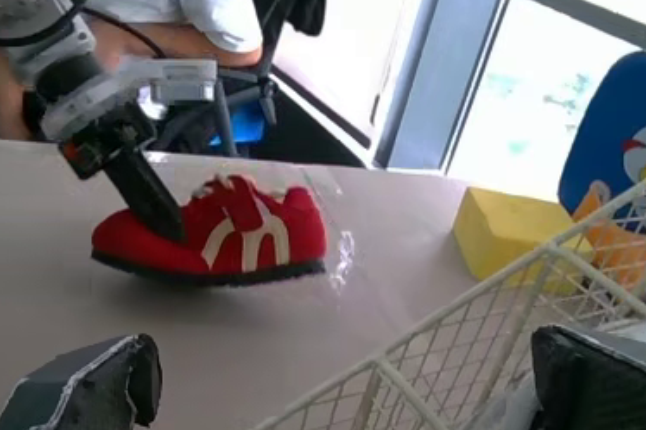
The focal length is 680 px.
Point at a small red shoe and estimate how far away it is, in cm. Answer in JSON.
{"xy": [247, 235], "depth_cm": 45.4}
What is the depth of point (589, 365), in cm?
8.9
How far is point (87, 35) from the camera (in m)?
0.43
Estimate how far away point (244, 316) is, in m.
0.49
